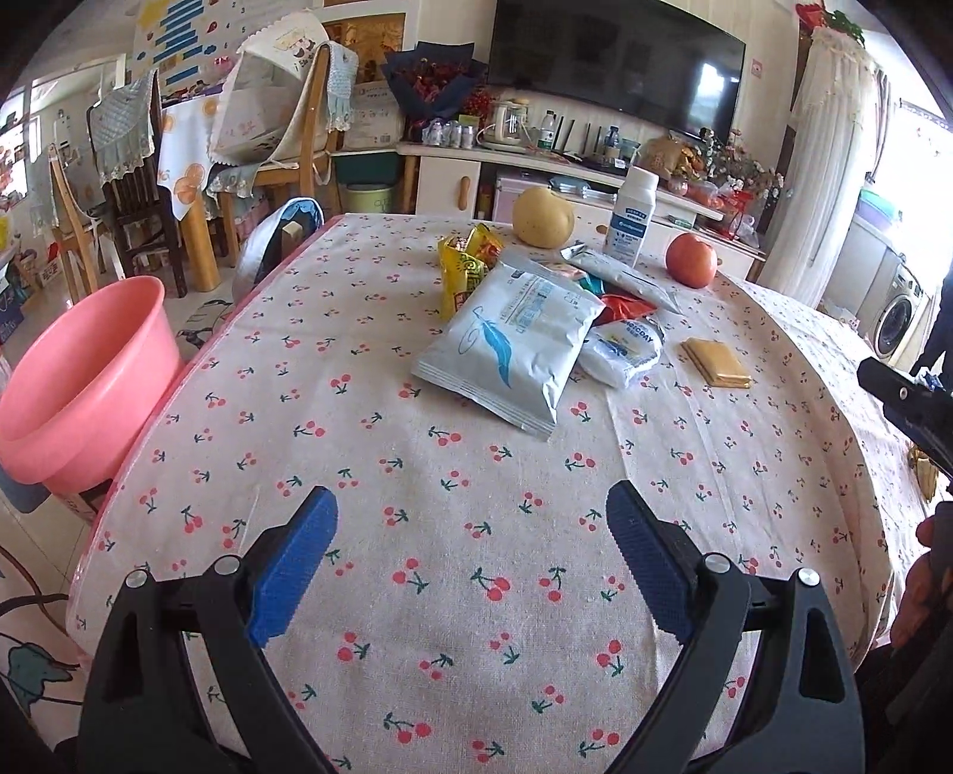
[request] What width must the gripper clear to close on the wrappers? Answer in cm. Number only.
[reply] 8.4
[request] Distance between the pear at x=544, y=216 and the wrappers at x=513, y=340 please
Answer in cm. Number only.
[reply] 25.4
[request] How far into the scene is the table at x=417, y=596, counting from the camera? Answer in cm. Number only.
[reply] 13.8
